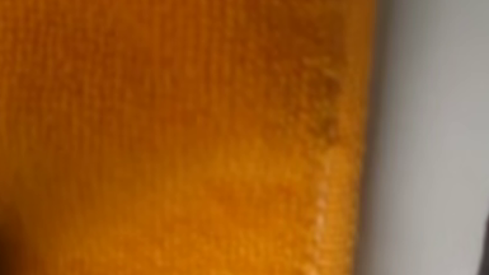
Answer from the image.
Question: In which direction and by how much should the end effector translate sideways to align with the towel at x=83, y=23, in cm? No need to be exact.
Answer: 2 cm left.

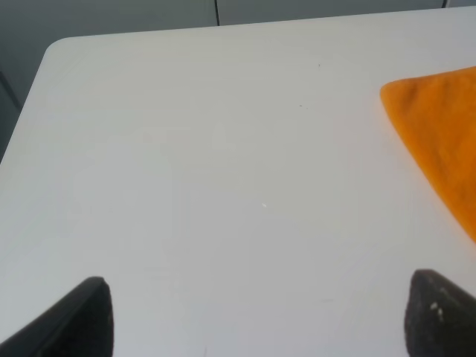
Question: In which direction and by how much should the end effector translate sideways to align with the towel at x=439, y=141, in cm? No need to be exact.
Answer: 20 cm right.

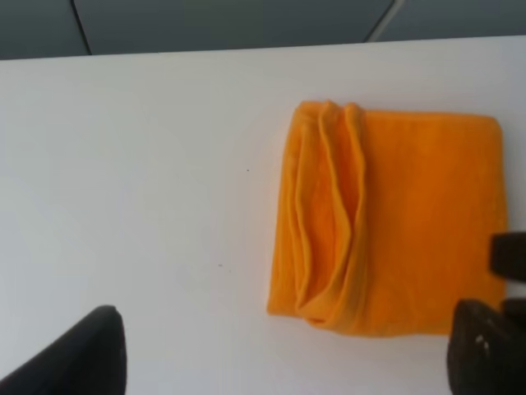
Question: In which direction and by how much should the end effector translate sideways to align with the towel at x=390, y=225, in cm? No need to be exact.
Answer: 9 cm right.

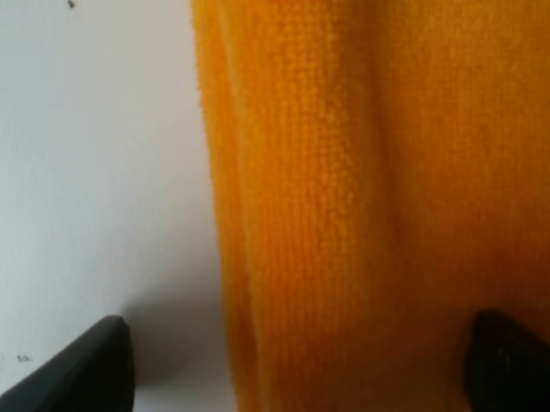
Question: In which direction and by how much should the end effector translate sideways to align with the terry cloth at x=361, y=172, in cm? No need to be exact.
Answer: 1 cm right.

